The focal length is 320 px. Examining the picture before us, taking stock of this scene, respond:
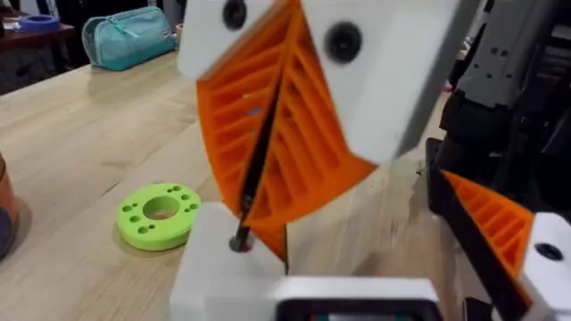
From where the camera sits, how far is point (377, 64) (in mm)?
87

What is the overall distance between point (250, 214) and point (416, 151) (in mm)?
473

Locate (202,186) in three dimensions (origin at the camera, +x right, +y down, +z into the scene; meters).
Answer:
(-0.101, 0.029, 0.410)

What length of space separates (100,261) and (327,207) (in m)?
0.25

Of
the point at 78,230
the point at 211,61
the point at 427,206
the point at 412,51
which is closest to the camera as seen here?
the point at 412,51

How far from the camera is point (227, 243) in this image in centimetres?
12.9

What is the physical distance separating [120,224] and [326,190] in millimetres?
279

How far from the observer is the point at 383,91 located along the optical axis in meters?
0.09

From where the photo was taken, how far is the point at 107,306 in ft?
0.90

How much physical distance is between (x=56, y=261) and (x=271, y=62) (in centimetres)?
30.8

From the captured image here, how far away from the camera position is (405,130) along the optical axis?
89mm

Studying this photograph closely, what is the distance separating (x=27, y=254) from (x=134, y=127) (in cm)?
24.2

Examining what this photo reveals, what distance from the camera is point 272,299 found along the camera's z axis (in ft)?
0.32

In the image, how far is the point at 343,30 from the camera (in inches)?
3.58

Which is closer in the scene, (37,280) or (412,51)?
(412,51)

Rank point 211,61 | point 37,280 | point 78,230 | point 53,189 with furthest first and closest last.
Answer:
point 53,189 > point 78,230 > point 37,280 > point 211,61

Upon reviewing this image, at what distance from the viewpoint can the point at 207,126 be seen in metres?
0.14

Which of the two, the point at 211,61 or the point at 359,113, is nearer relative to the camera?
the point at 359,113

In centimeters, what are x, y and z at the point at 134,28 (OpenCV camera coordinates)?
(-31.6, -28.7, 69.1)

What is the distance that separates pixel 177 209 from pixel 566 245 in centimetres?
32.8

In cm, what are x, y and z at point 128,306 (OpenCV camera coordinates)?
(-13.2, 12.2, 27.7)

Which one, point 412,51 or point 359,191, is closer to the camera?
point 412,51

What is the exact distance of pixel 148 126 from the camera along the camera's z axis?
513mm
